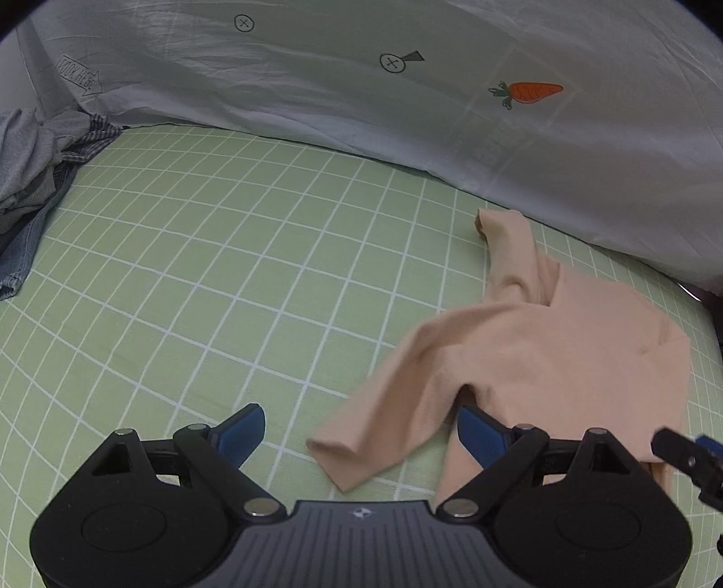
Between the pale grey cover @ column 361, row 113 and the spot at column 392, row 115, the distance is 3.7 centimetres.
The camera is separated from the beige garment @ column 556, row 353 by 23.1 centimetres.
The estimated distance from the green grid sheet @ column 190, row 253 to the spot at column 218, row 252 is 2.8 centimetres.
